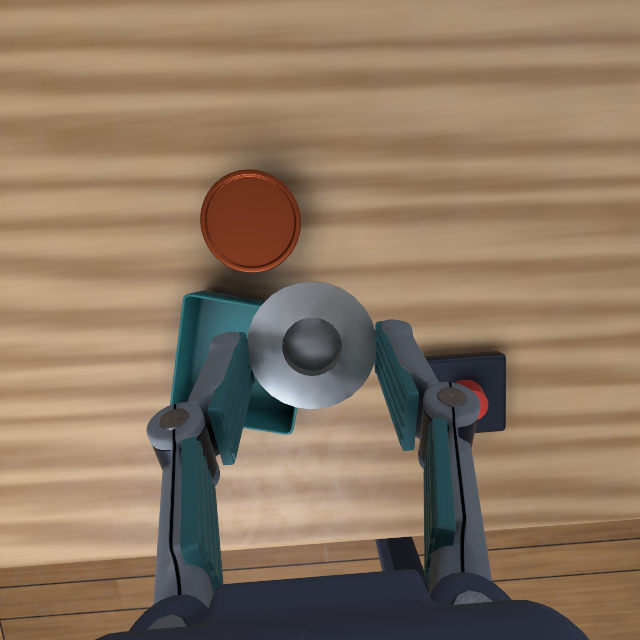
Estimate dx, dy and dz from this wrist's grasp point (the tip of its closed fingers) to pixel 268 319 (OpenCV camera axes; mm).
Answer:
(-18, -19, 6)

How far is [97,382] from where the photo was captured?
17.57 inches

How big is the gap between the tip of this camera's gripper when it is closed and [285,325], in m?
0.021

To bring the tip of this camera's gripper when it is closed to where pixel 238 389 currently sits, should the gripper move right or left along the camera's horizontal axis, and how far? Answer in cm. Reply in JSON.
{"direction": "left", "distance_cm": 2.5}

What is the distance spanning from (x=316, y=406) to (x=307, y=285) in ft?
0.162

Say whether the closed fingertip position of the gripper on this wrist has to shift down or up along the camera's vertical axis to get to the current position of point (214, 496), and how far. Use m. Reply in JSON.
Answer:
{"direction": "down", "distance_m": 0.030}

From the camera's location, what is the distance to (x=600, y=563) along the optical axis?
1.295 m

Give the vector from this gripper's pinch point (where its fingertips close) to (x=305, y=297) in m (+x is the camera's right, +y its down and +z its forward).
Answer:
(-0.003, -0.028, 0.004)

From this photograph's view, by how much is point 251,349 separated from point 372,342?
0.159 ft

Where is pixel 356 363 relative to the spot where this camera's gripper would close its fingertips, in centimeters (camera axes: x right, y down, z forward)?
(1.7, -0.2, 0.9)

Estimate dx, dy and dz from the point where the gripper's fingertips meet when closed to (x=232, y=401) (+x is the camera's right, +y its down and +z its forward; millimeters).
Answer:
(-26, 7, -19)

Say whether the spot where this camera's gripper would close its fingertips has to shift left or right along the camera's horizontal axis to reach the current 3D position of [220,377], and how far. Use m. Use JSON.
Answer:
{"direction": "left", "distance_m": 0.029}

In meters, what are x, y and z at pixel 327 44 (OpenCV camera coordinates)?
(0.008, -0.303, 0.393)

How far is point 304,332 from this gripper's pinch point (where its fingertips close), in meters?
0.021

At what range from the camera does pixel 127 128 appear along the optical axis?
1.321 ft

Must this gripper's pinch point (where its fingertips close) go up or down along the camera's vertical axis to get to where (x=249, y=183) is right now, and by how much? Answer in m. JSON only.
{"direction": "up", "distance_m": 0.159}

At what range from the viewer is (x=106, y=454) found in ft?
1.512

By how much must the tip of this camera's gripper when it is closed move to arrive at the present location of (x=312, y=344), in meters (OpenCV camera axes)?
(-0.001, -0.009, 0.015)

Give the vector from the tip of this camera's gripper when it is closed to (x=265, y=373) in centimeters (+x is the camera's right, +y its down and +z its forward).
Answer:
(-2.0, 0.2, 0.9)

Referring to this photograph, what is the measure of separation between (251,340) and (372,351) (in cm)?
4.8
